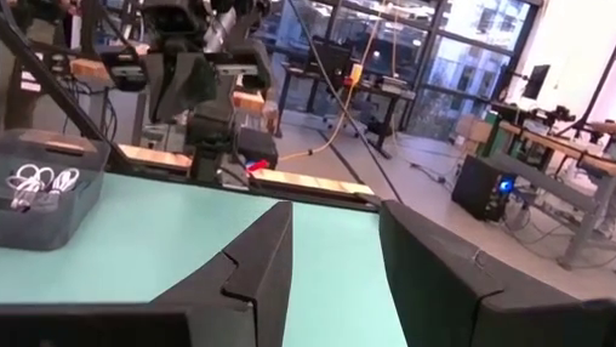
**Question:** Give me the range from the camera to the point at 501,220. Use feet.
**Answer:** 11.3 feet

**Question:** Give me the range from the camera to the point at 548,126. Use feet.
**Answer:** 11.6 feet

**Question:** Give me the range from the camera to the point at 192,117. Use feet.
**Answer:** 2.2 feet

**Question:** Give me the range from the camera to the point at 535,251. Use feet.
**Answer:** 9.9 feet

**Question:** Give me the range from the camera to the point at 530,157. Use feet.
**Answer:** 11.8 feet

